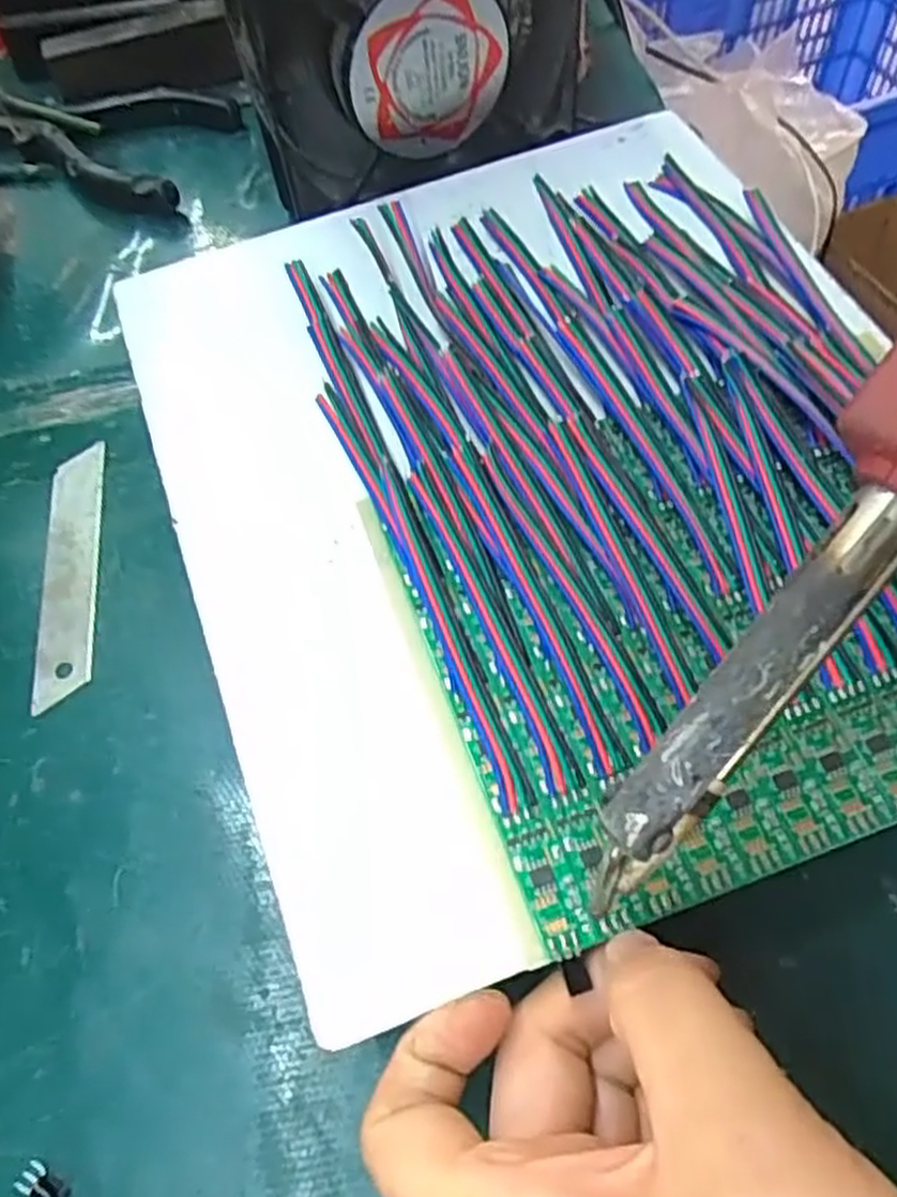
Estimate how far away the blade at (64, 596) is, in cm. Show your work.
Endpoints: (83, 451), (59, 704)
Physical span ≈ 8.4 cm
Apparent span = sqrt((83 - 59)^2 + (704 - 451)^2) = 254 px
Focal length ≈ 830 px
Distance from the camera = focal length * physical span / apparent span = 830 * 8.4 / 254 = 27.4 cm
